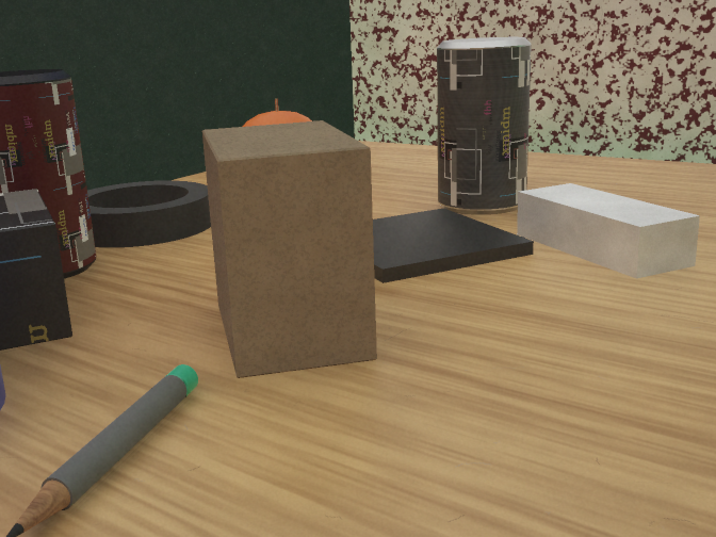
The scene depth at the block near [608, 229] is 46.2 cm.
Of the box near [292, 245] and the can near [30, 149], the shallower in depth is the box.
The z-distance from the camera to the spot at [286, 163] is 32.1 cm.
The distance of the block near [608, 229] from the can near [30, 149] is about 33.1 cm.
The estimated depth of the spot at [422, 113] from the camera is 96.0 cm.
